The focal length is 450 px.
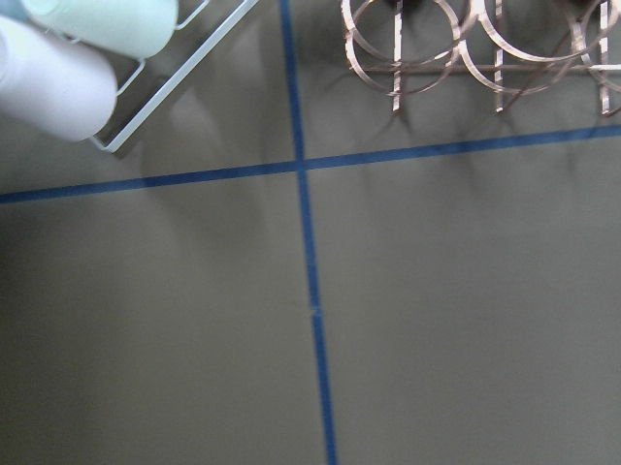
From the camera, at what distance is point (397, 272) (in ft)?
1.325

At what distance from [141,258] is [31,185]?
0.138 m

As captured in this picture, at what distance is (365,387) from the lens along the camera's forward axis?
0.404m

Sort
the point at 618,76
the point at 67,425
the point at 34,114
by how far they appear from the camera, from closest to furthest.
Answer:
the point at 34,114 < the point at 618,76 < the point at 67,425

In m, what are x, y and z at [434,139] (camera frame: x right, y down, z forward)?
(0.110, -0.086, 0.404)

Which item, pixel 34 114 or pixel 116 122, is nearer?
pixel 34 114

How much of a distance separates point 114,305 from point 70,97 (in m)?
0.203

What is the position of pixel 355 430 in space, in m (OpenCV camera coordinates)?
(0.040, 0.175, 0.403)

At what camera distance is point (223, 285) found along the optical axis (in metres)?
0.423

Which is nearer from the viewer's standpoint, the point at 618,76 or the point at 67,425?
the point at 618,76

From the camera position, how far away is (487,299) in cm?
39.4

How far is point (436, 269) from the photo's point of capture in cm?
40.0

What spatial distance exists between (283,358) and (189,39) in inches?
12.49

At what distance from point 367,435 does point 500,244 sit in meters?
0.206

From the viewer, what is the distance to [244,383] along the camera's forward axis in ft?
1.368

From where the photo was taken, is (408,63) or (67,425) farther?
(67,425)

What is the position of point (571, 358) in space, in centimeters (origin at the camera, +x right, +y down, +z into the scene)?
(22.3, 10.6, 38.4)

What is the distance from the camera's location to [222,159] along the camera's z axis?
0.428 meters

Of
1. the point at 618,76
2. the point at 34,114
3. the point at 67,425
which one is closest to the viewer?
the point at 34,114

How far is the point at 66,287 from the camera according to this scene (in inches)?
17.39

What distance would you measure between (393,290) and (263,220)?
13.5cm

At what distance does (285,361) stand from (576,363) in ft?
0.824

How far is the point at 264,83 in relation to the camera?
0.425 m
